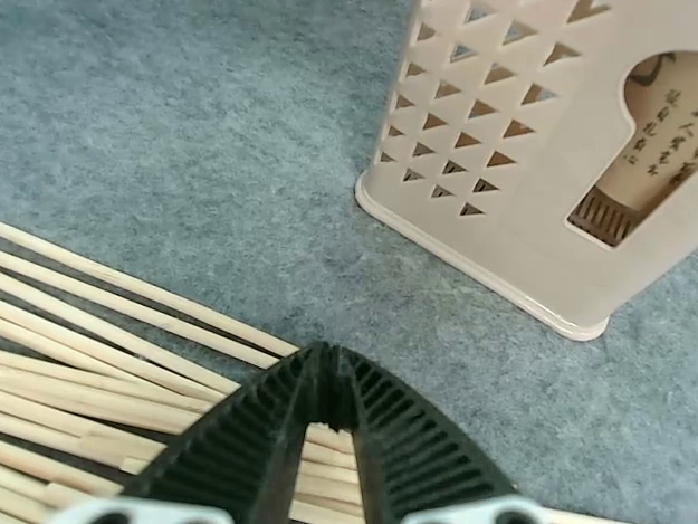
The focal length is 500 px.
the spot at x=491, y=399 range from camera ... 21.0 cm
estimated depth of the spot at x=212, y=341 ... 19.7 cm
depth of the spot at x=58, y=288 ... 19.9 cm
